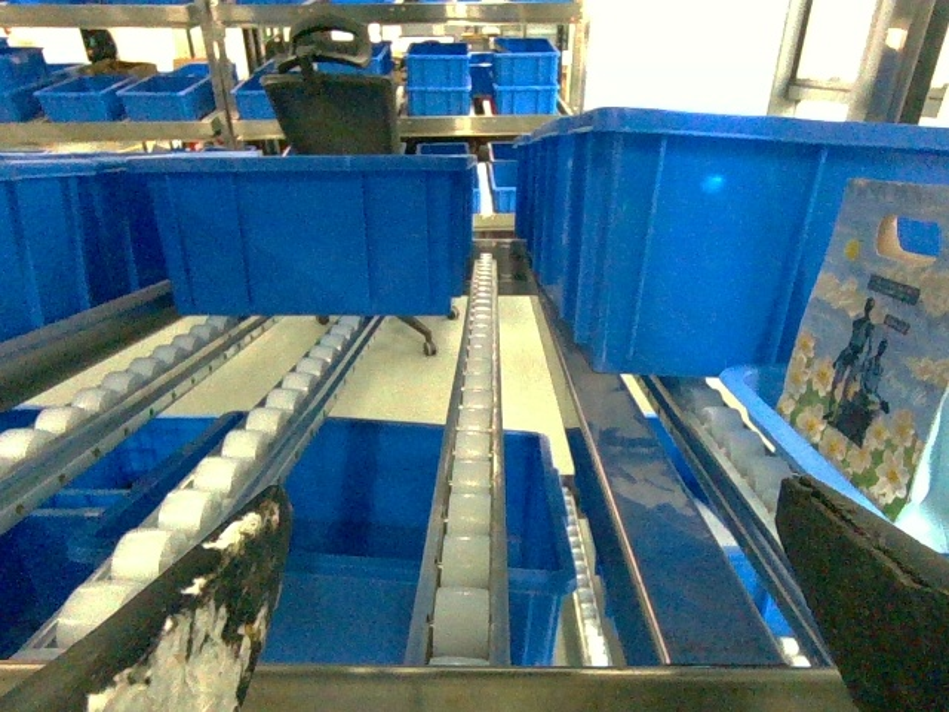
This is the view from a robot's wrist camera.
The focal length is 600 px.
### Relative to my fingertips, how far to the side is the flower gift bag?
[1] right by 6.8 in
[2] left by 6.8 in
[1] right by 6.8 in

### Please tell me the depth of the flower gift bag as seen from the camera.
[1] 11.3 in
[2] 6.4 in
[1] 11.3 in

